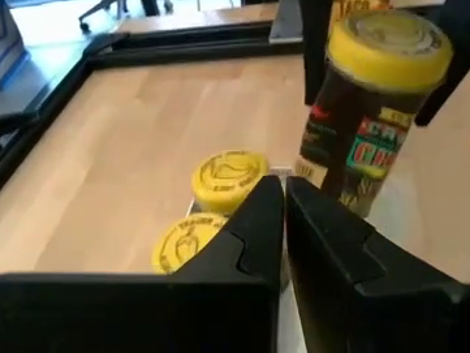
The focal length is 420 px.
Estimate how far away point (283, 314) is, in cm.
29.1
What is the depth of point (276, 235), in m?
0.072
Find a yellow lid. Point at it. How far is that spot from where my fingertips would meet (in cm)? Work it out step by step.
Where the fingertips would meet: at (272, 196), depth ≈ 11.0 cm
Yellow lid: at (389, 48), depth ≈ 16.0 cm
Forward = object depth - fingertip depth = 16.0 - 11.0 = 5.0 cm
Right of the fingertips ≈ 4.9 cm
Down from the fingertips ≈ -4.7 cm
Distance = √(forward² + right² + down²) = √(5.0² + 4.9² + (-4.7)²) = 8.4 cm
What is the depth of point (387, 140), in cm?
17.9
